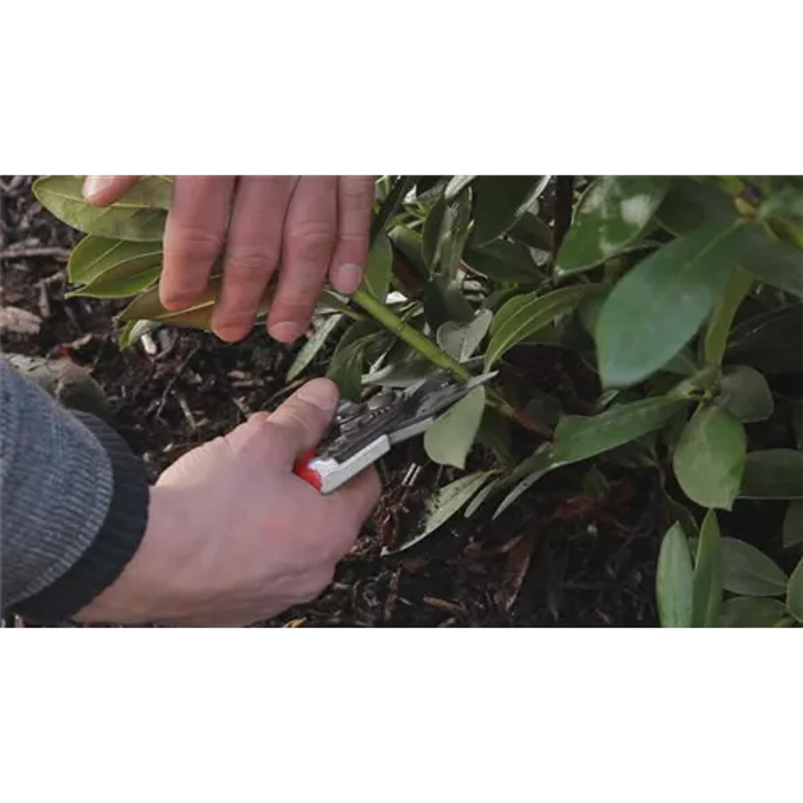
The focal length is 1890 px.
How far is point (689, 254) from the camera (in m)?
0.733
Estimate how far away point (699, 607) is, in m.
0.864
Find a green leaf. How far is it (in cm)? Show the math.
Pixel: (664, 304)
Endpoints: (603, 381), (731, 227)
Size in pixels = √((731 - 603)² + (381 - 227)²) = 200 px
Actual size ≈ 7.7 cm
Distance = focal length × actual size / size in pixels = 1890 × 7.7 / 200 = 72.8 cm
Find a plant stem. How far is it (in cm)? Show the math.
Pixel: (440, 357)
Endpoints: (354, 294), (550, 439)
Size in pixels = √((550 - 354)² + (439 - 294)²) = 244 px
Actual size ≈ 12.3 cm
Distance = focal length × actual size / size in pixels = 1890 × 12.3 / 244 = 95.3 cm
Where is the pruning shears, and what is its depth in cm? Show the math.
Pixel: (381, 427)
Endpoints: (301, 477), (497, 371)
Size in pixels = √((497 - 301)² + (477 - 371)²) = 223 px
Actual size ≈ 11.2 cm
Distance = focal length × actual size / size in pixels = 1890 × 11.2 / 223 = 94.9 cm
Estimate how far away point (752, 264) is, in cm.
77.6
